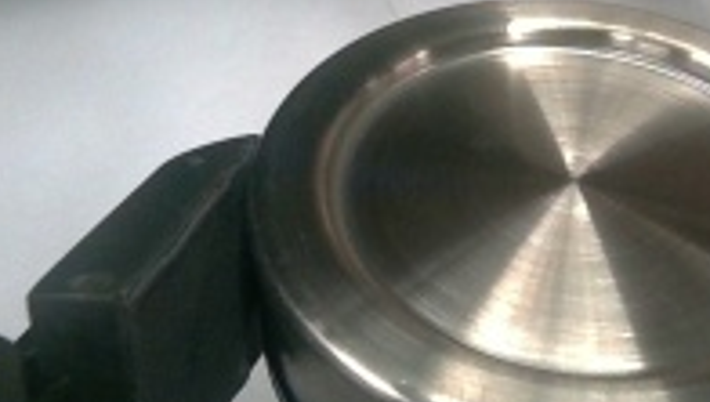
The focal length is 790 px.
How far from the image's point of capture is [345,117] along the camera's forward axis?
8.9 cm

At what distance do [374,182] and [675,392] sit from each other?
1.44 inches

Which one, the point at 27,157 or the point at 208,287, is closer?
the point at 208,287

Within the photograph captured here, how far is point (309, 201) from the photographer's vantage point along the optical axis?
0.270 ft

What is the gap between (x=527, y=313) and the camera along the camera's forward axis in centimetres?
7.2

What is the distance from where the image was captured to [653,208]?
78mm

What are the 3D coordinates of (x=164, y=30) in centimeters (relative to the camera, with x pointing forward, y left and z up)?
(20.0, 4.5, 4.2)

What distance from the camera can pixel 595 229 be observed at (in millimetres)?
77

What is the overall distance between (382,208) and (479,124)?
1.6 centimetres

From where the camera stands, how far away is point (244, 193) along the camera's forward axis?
0.086 m

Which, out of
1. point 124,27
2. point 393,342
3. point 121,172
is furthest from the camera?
point 124,27

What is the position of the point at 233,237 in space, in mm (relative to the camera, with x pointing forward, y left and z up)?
(83, 12, -3)

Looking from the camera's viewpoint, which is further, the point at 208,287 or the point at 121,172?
the point at 121,172

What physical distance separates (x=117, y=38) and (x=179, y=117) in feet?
0.109

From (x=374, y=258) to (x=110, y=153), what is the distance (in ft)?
0.382

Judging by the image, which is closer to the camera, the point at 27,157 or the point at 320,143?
the point at 320,143

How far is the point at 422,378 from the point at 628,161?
34mm

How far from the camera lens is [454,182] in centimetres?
8.4

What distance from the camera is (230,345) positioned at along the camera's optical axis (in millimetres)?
83

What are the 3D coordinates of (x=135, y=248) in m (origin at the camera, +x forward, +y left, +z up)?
(0.072, 0.018, -0.004)

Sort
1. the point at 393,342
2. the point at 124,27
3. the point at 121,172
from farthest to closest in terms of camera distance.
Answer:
the point at 124,27 > the point at 121,172 > the point at 393,342

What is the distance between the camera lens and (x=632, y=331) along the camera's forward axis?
69 millimetres

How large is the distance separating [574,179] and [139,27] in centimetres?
14.7
